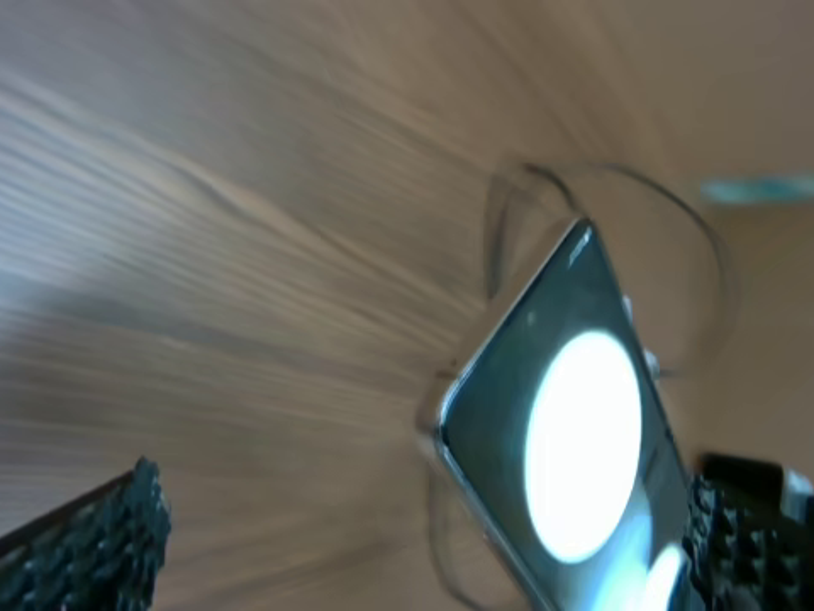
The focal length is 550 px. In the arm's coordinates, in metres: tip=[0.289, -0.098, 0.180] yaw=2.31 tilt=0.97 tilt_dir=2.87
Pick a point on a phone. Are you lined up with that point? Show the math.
Phone: pixel (548, 440)
Where the gripper would land if lowered straight down: (47, 385)
Offset right in the image: about 0.045 m
Offset up in the image: about 0.002 m
Image right, in the arm's axes = (cos(yaw), sin(yaw)) = (cos(2.31), sin(2.31)) = (-0.674, 0.739)
Image up, in the arm's axes = (-sin(yaw), cos(yaw)) = (-0.739, -0.674)
Move = offset right * image right + offset up * image up = 0.045 * (-0.674, 0.739) + 0.002 * (-0.739, -0.674) = (-0.032, 0.032) m
Goal = tip + move = (0.289, -0.098) + (-0.032, 0.032) = (0.257, -0.066) m
Length of the move = sqrt((-0.032)^2 + 0.032^2) = 0.045 m
Lined up (within 0.02 m)? 0.045 >= 0.02, so no
